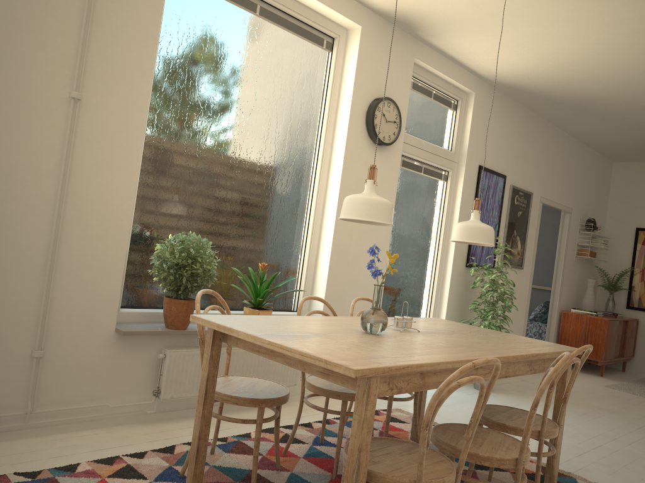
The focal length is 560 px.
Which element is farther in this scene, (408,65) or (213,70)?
(408,65)

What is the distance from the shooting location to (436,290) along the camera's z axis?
5240mm

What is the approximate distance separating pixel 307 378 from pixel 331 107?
6.93 ft

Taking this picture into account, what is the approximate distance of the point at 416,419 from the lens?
3272mm

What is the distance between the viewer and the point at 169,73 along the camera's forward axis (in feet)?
10.6

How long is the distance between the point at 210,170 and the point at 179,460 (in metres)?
1.71

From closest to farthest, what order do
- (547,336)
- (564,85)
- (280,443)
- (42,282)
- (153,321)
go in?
1. (42,282)
2. (280,443)
3. (153,321)
4. (564,85)
5. (547,336)

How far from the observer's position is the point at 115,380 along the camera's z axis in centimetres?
298

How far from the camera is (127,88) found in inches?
114

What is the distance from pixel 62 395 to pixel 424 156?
3417 mm

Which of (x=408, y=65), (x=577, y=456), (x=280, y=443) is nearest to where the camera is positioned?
(x=280, y=443)

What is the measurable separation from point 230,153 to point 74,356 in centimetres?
153

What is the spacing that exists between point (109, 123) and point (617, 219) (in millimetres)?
7348

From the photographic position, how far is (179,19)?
10.7ft

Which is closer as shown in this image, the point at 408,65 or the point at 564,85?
the point at 408,65

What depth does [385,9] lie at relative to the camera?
4.09 m

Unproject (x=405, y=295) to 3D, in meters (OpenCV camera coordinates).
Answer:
(0.73, 0.51, 4.95)

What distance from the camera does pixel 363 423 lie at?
66.6 inches

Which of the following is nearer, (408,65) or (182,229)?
(182,229)

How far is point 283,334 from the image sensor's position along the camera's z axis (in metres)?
2.05

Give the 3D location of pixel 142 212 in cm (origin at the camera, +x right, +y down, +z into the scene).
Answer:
(-103, -14, 319)

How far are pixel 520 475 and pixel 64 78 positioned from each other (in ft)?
8.63

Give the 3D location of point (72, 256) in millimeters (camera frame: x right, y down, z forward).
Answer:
(-1238, 97, 2763)
